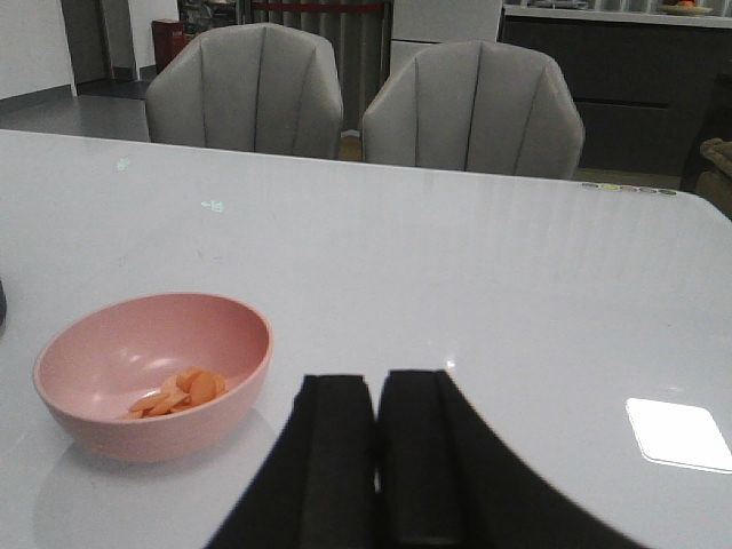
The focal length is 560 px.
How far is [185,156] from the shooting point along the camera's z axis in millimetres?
904

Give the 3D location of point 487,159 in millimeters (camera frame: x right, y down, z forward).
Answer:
(288, -234, 1299)

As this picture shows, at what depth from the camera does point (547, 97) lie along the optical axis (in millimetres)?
1206

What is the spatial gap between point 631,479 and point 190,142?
1.27 m

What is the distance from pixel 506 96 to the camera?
126.3 cm

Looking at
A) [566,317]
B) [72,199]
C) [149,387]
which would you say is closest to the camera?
[149,387]

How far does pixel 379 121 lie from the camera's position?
4.072 feet

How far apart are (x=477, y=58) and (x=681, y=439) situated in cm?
109.1

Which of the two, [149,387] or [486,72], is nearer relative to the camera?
[149,387]

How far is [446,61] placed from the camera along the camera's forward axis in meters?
1.29

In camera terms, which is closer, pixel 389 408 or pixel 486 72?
pixel 389 408

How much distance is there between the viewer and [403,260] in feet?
1.95

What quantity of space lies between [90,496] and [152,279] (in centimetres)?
25.5

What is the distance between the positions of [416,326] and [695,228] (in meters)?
0.45

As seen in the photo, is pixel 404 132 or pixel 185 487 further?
pixel 404 132

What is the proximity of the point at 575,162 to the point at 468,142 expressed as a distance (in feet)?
0.83

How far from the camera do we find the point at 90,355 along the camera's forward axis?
1.183 ft

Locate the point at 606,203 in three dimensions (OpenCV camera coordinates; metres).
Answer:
(0.338, -0.081, 0.785)

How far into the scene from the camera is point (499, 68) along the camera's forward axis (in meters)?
1.28

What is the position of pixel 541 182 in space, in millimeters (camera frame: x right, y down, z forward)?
(271, -120, 857)

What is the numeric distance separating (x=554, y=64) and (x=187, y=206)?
0.91m

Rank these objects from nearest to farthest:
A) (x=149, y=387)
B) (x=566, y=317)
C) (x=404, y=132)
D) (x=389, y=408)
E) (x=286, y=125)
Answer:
(x=389, y=408) → (x=149, y=387) → (x=566, y=317) → (x=404, y=132) → (x=286, y=125)

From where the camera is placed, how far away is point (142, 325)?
388mm
